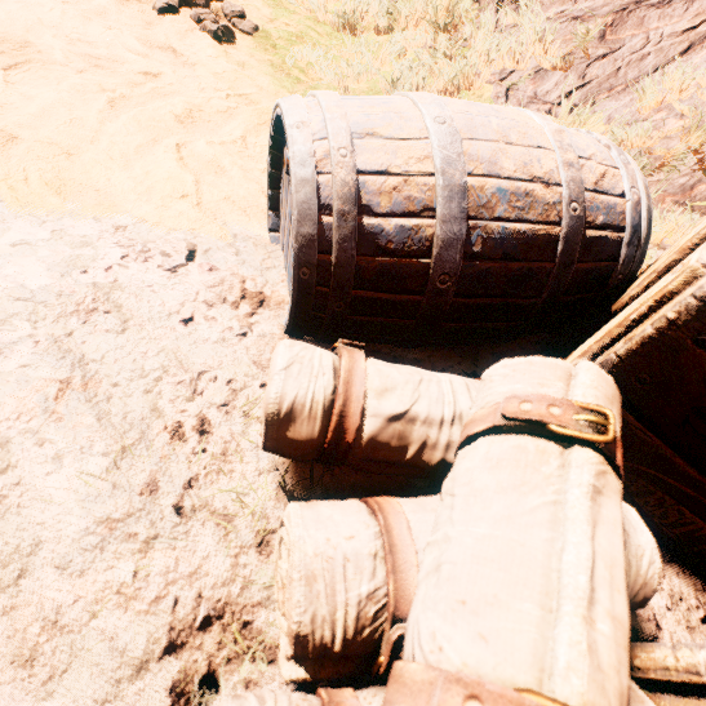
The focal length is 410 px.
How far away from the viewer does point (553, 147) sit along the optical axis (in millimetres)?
1018

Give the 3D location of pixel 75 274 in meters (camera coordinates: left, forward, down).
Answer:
(0.73, 1.14, -0.21)

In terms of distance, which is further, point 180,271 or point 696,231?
point 180,271

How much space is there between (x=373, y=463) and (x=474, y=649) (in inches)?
15.9

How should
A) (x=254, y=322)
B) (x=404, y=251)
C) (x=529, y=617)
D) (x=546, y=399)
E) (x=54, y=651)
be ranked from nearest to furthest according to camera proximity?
(x=529, y=617)
(x=546, y=399)
(x=54, y=651)
(x=404, y=251)
(x=254, y=322)

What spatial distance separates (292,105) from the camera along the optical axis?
948mm

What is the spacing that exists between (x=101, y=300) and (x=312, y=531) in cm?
87

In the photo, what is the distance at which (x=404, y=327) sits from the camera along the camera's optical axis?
1.08 metres

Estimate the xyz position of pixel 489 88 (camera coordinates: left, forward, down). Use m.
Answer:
(-0.87, 2.59, -1.67)

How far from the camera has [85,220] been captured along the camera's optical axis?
52.6 inches

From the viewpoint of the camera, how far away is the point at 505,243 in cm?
97

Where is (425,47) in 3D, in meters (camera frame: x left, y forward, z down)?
(-0.52, 2.91, -2.14)

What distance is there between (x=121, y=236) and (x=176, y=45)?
1718 mm

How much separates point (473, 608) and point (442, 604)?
4 cm

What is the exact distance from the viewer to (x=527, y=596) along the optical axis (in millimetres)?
429

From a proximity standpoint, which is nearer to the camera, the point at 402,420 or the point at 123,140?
the point at 402,420

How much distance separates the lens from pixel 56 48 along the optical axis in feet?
6.68

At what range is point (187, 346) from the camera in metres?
1.07

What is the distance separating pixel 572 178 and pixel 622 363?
0.50m

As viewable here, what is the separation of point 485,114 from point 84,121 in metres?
1.54

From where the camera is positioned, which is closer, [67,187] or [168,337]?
[168,337]

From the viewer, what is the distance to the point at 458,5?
2.93m

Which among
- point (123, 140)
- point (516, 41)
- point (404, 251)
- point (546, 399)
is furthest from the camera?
point (516, 41)
